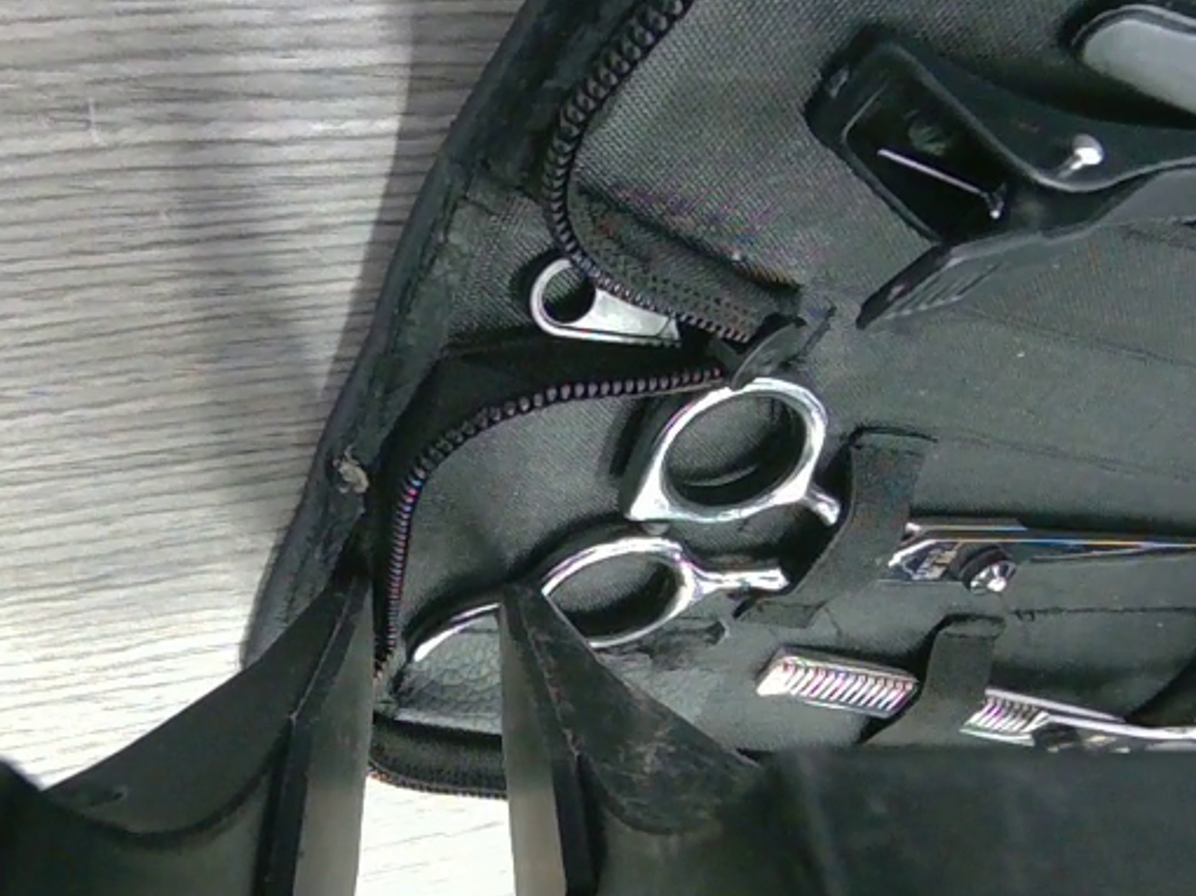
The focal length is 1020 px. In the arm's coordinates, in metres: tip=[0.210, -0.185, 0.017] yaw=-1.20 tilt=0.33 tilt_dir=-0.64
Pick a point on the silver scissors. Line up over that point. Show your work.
Silver scissors: at (606, 547)
Going straight down, the gripper lands at: (428, 598)
Gap right in the picture ~ 0.026 m
Gap up in the picture ~ 0.006 m
Picture right, in the arm's axes = (cos(yaw), sin(yaw)) = (cos(-1.20), sin(-1.20)) = (0.362, -0.932)
Picture up, in the arm's axes = (-sin(yaw), cos(yaw)) = (0.932, 0.362)
Move = gap right * picture right + gap up * picture up = 0.026 * (0.362, -0.932) + 0.006 * (0.932, 0.362) = (0.015, -0.022) m
Target = tip + move = (0.210, -0.185) + (0.015, -0.022) = (0.225, -0.207) m
Distance to move = sqrt(0.015**2 + (-0.022)**2) = 0.027 m
Lined up before moving (within 0.02 m)? 0.027 >= 0.02, so no
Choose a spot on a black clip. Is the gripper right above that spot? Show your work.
Black clip: at (1007, 177)
Going straight down, the gripper lands at: (428, 598)
Gap right in the picture ~ 0.070 m
Gap up in the picture ~ 0.060 m
Picture right, in the arm's axes = (cos(yaw), sin(yaw)) = (cos(-1.20), sin(-1.20)) = (0.362, -0.932)
Picture up, in the arm's axes = (-sin(yaw), cos(yaw)) = (0.932, 0.362)
Move = gap right * picture right + gap up * picture up = 0.070 * (0.362, -0.932) + 0.060 * (0.932, 0.362) = (0.081, -0.044) m
Target = tip + move = (0.210, -0.185) + (0.081, -0.044) = (0.291, -0.229) m
Distance to move = sqrt(0.081**2 + (-0.044)**2) = 0.092 m
Lined up (within 0.02 m)? 0.092 >= 0.02, so no
